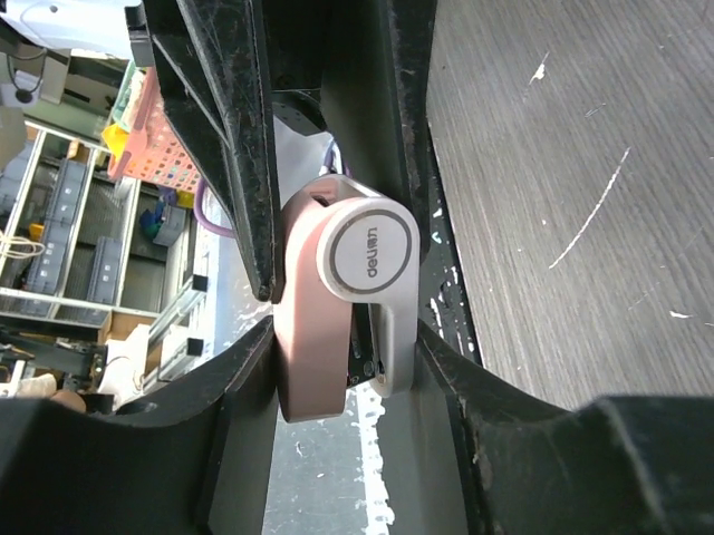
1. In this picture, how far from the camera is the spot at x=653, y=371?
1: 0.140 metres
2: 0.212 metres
2: 0.212 metres
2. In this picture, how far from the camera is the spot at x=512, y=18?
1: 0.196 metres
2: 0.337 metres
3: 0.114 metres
2: 0.337 metres
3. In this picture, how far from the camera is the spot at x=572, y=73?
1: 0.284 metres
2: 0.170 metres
1: 0.284 metres
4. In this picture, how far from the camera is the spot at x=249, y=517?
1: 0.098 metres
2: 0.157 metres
1: 0.098 metres
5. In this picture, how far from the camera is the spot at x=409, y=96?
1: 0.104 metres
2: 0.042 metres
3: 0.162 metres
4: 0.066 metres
1: 0.104 metres
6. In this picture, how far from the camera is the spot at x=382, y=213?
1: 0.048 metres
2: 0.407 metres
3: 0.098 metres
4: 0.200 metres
3: 0.098 metres
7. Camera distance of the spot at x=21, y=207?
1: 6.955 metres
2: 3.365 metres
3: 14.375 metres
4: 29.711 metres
2: 3.365 metres
